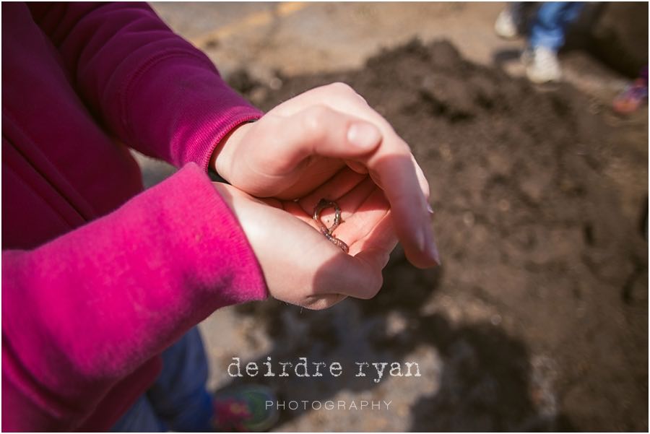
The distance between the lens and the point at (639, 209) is 4.8 feet.
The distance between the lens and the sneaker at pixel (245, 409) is 4.0 feet.
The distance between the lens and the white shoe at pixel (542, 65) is 6.2 feet.
